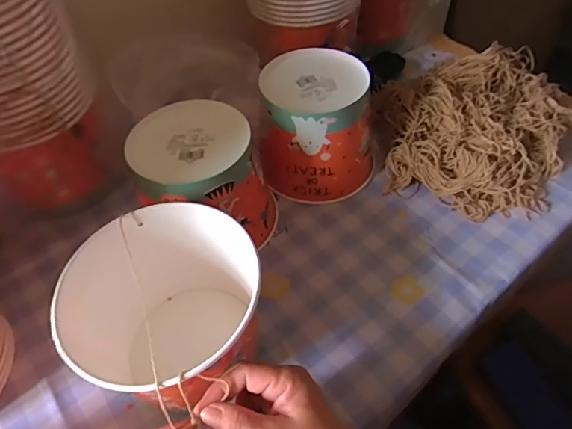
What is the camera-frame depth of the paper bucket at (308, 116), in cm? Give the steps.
Edges: (315, 47), (315, 204)
Real size across the line of sight ≈ 19.9 cm
Size in pixels = 204 − 47 = 157 px
Focal length ≈ 430 px
Depth = focal length × real size / size in pixels = 430 × 19.9 / 157 = 54.5 cm
